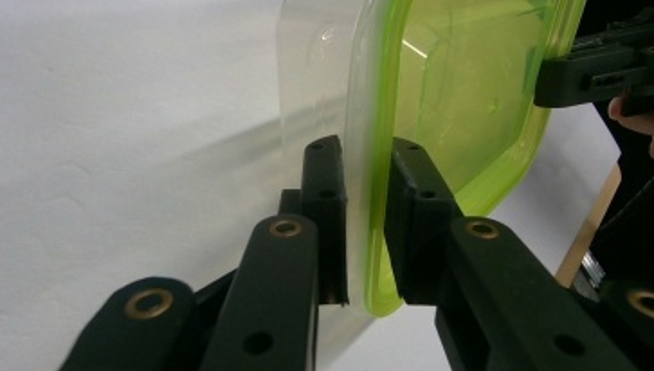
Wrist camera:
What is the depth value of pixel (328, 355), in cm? 14.5 cm
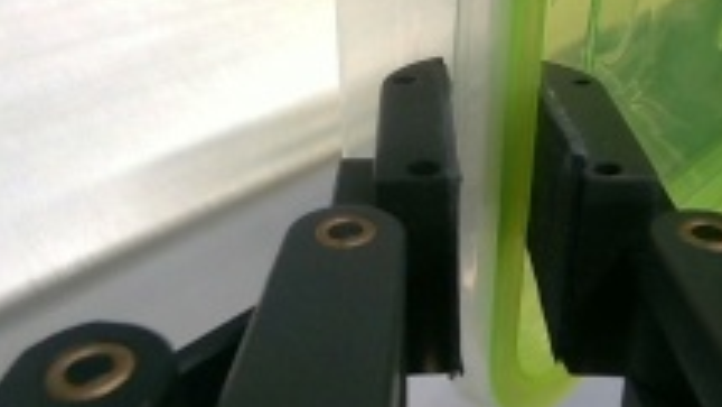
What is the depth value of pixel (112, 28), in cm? 37.3 cm
